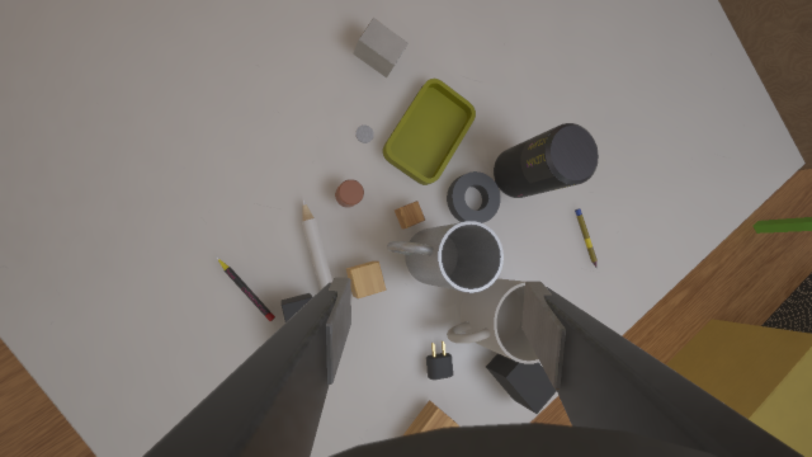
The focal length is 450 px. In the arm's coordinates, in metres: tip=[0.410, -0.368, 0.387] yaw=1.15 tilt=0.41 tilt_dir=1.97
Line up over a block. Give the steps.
Block: pixel (366, 279)
Spot straight below the gripper: (328, 271)
Error right in the image ≈ 0.038 m
Error up in the image ≈ -0.008 m
Image right, in the arm's axes = (cos(yaw), sin(yaw)) = (cos(1.15), sin(1.15)) = (0.408, 0.913)
Image up, in the arm's axes = (-sin(yaw), cos(yaw)) = (-0.913, 0.408)
Move = error right * image right + error up * image up = 0.038 * (0.408, 0.913) + (-0.008) * (-0.913, 0.408) = (0.023, 0.031) m
Goal = tip + move = (0.410, -0.368) + (0.023, 0.031) = (0.433, -0.337) m
Length of the move = sqrt(0.023^2 + 0.031^2) = 0.039 m
Already lined up (within 0.02 m)? 0.039 >= 0.02, so no
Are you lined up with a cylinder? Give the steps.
Cylinder: pixel (349, 193)
Spot straight below the gripper: (328, 271)
Error right in the image ≈ 0.018 m
Error up in the image ≈ 0.086 m
Image right, in the arm's axes = (cos(yaw), sin(yaw)) = (cos(1.15), sin(1.15)) = (0.408, 0.913)
Image up, in the arm's axes = (-sin(yaw), cos(yaw)) = (-0.913, 0.408)
Move = error right * image right + error up * image up = 0.018 * (0.408, 0.913) + 0.086 * (-0.913, 0.408) = (-0.071, 0.052) m
Goal = tip + move = (0.410, -0.368) + (-0.071, 0.052) = (0.339, -0.316) m
Length of the move = sqrt((-0.071)^2 + 0.052^2) = 0.088 m
Lined up (within 0.02 m)? 0.088 >= 0.02, so no
